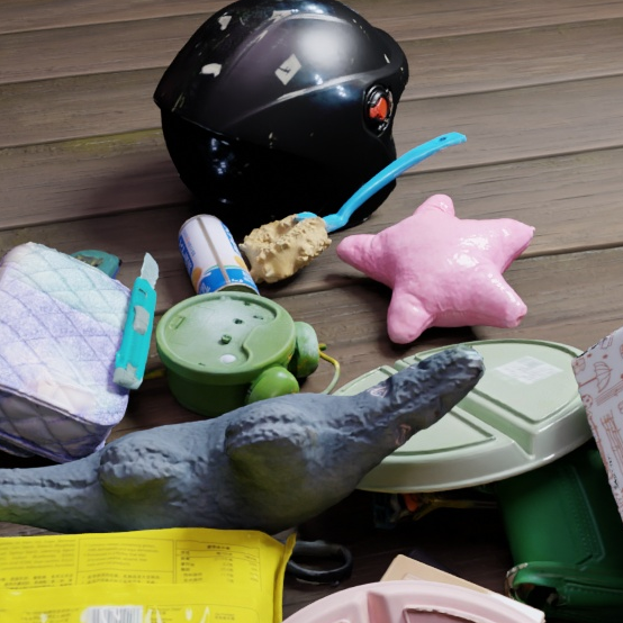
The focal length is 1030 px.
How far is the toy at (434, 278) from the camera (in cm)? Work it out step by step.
Edge pixels: (336, 247), (527, 247)
Real size across the line of sight: about 17.6 cm
Size in pixels = 527 - 336 = 191 px
Distance from the camera = focal length * real size / size in pixels = 1030 * 17.6 / 191 = 94.9 cm
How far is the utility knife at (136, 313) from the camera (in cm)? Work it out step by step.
Edge pixels: (153, 258), (124, 388)
Real size across the line of sight: about 11.2 cm
Size in pixels = sqrt((153 - 124)^2 + (388 - 258)^2) = 133 px
Distance from the camera = focal length * real size / size in pixels = 1030 * 11.2 / 133 = 86.7 cm
